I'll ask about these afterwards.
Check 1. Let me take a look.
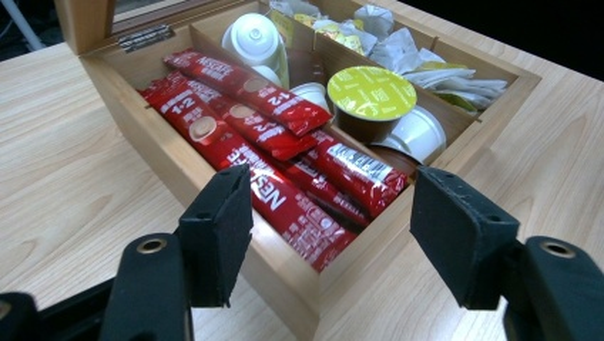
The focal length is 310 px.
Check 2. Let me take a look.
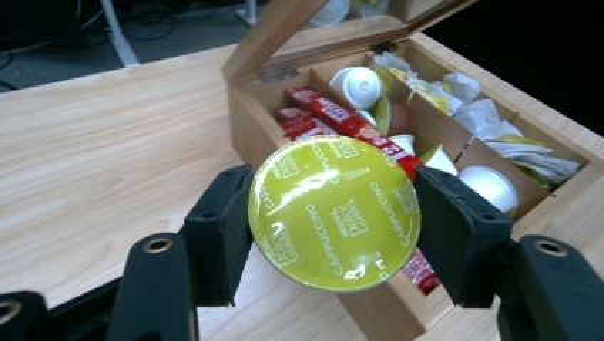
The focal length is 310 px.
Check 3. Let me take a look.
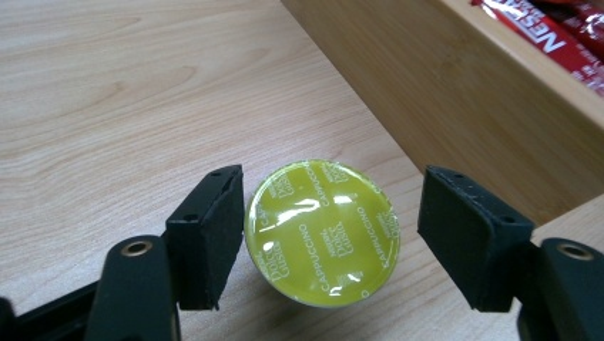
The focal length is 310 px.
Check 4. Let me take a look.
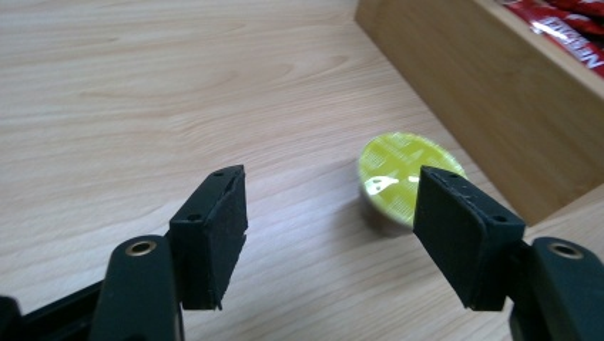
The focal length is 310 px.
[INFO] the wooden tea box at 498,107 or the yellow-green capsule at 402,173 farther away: the wooden tea box
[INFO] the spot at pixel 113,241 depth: 14.5 cm
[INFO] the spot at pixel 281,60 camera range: 24.1 cm
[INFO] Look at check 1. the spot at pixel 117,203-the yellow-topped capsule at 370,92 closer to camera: the yellow-topped capsule at 370,92
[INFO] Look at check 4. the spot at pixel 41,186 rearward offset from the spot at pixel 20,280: 2.5 cm
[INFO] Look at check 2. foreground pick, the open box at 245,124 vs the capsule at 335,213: the capsule
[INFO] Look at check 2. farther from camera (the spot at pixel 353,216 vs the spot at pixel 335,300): the spot at pixel 335,300
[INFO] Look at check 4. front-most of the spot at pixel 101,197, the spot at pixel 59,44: the spot at pixel 101,197
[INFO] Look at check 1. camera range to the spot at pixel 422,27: 25.5 cm
